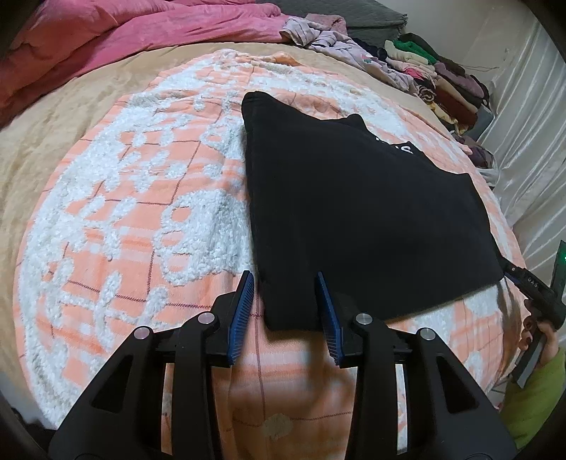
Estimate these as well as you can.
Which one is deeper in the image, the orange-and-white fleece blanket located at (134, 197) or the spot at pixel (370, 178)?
spot at pixel (370, 178)
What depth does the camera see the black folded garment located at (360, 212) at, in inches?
6.7
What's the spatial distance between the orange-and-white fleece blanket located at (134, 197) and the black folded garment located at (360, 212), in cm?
18.4
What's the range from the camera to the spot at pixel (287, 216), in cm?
14.9
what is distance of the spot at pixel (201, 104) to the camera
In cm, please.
21.7
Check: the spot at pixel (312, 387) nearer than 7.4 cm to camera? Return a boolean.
False
